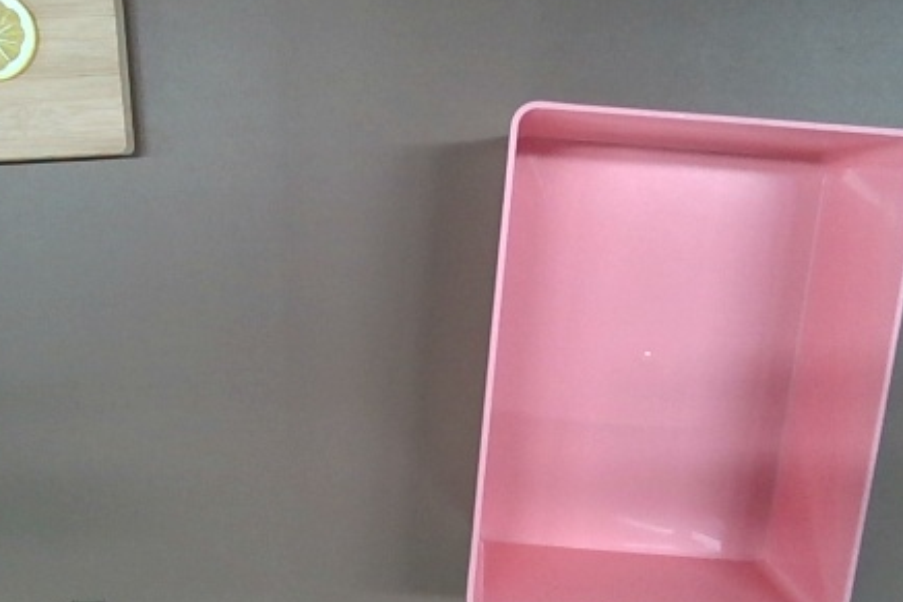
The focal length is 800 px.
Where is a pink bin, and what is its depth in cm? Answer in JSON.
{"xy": [703, 278], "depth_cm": 57.1}
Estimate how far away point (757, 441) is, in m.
0.589
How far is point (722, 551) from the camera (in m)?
0.604
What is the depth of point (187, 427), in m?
0.600
